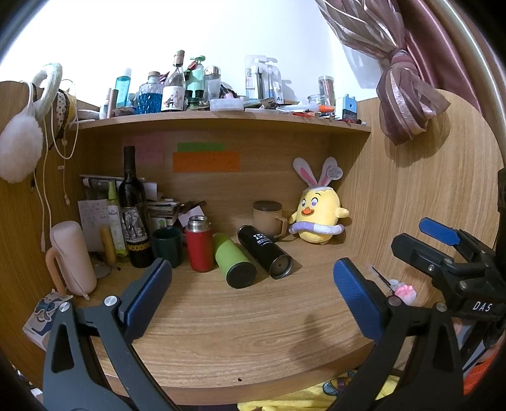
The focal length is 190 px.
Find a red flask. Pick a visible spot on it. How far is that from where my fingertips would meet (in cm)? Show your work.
Where the fingertips would meet: pixel (252, 256), depth ≈ 13.1 cm
Red flask: pixel (199, 237), depth ≈ 40.4 cm
Ahead = object depth − fingertip depth = 40.4 − 13.1 = 27.3 cm
Right of the fingertips ≈ -11.5 cm
Down from the fingertips ≈ 3.4 cm
Distance = √(ahead² + right² + down²) = √(27.3² + (-11.5)² + 3.4²) = 29.8 cm
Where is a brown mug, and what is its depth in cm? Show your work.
Location: (269, 221)
Edge pixels: (253, 219), (286, 219)
Size in the image = 286 − 253 = 33 px
Physical size ≈ 10.1 cm
Depth = focal length × physical size ÷ size in the image = 190 × 10.1 ÷ 33 = 58.2 cm
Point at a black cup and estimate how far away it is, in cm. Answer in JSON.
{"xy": [160, 240], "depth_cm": 39.7}
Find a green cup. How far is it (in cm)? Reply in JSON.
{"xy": [239, 273], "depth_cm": 37.2}
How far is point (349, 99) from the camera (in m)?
0.450
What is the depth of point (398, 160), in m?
0.350
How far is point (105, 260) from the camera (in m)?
0.410
